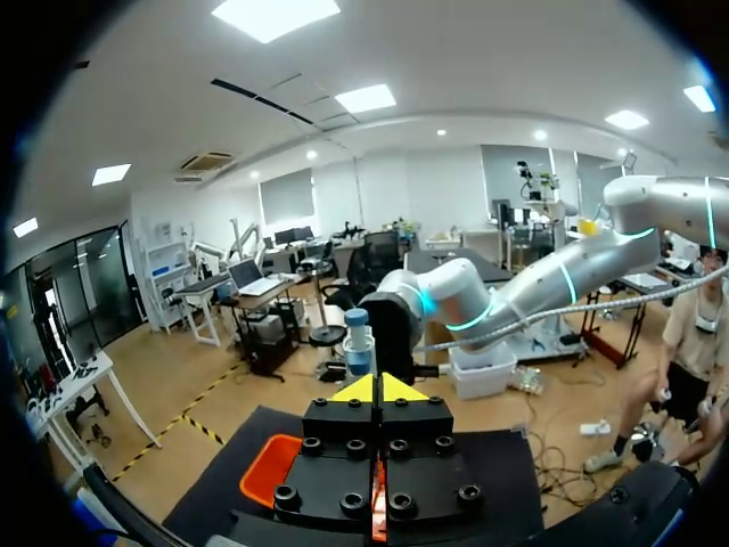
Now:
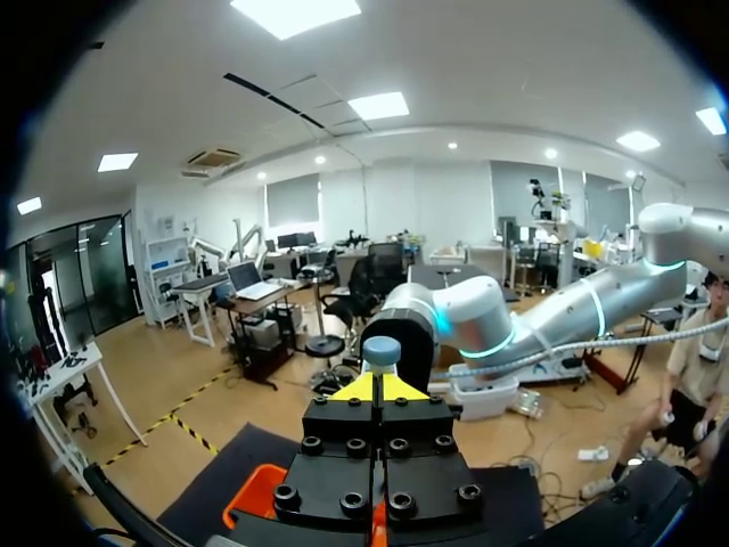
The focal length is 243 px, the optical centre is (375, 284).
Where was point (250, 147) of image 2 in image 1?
[241, 148]
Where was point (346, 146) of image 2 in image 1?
[337, 139]
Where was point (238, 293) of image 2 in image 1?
[240, 290]
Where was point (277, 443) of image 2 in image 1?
[287, 420]
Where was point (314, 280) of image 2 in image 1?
[314, 273]
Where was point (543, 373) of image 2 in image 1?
[542, 350]
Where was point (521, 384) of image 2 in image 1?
[519, 361]
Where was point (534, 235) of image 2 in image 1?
[529, 216]
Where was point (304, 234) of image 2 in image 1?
[301, 229]
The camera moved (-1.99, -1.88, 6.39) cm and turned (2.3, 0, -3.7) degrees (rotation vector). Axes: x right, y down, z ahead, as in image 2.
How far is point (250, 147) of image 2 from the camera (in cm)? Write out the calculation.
Same point in image 1: (241, 148)
Lens distortion: too large to triangulate
Estimated depth ≈ 287.4 cm
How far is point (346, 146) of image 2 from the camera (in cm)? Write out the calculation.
Same point in image 1: (337, 139)
Lens distortion: too large to triangulate
Estimated depth ≈ 342.9 cm
